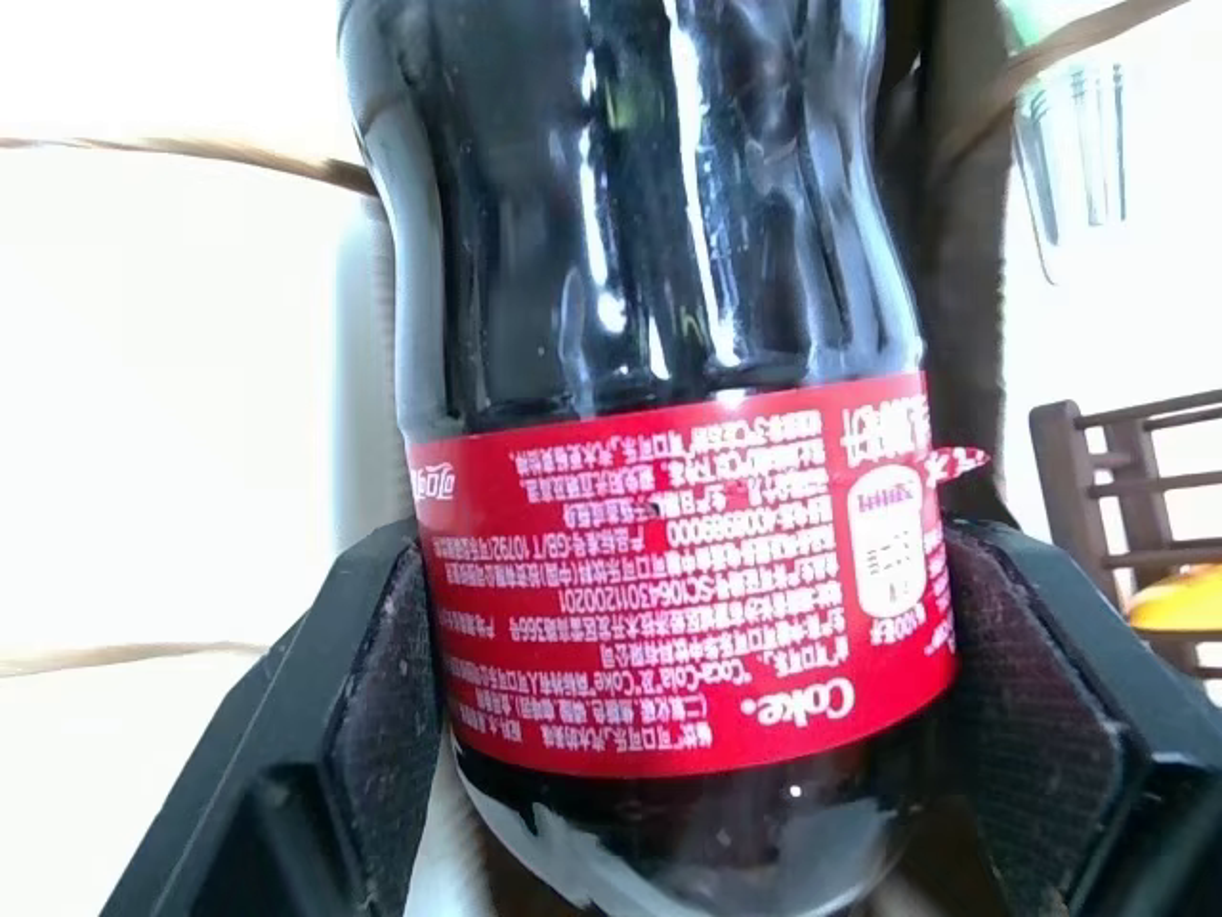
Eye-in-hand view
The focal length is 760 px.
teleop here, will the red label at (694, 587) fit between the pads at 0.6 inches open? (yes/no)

no

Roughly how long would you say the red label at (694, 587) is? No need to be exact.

roughly 2 inches

